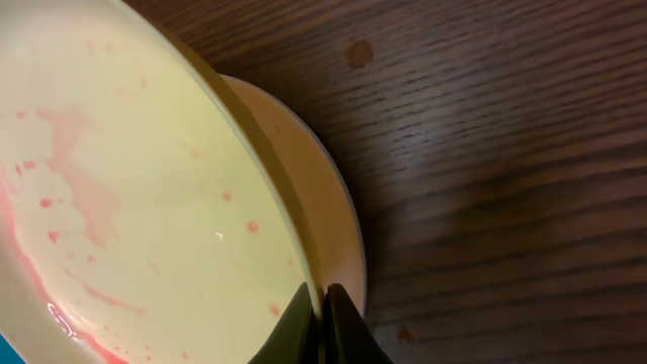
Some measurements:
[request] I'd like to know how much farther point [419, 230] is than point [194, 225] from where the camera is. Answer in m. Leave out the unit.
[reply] 0.045
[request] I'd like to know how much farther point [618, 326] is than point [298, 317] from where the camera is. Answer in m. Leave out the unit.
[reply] 0.054
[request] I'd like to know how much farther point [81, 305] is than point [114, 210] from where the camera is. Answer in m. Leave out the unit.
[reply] 0.027
